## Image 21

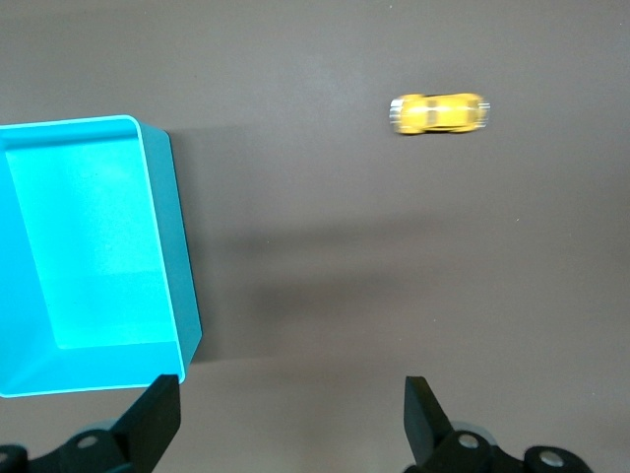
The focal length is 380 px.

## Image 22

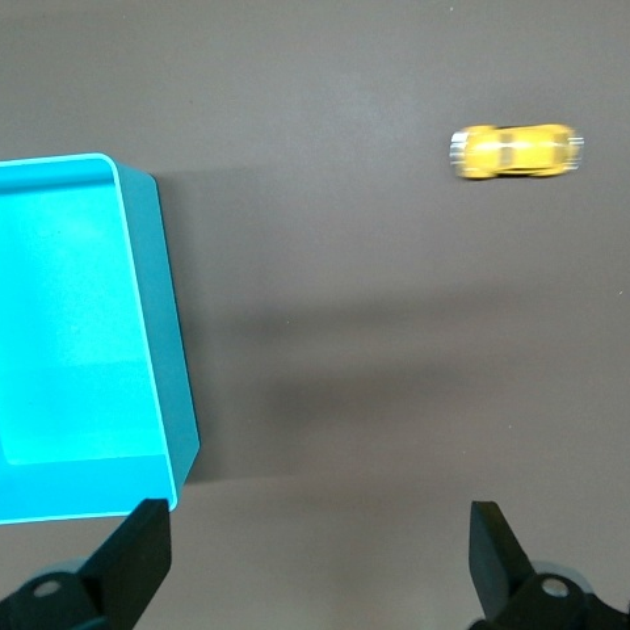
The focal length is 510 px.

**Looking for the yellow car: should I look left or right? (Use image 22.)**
right

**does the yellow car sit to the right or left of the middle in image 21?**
right

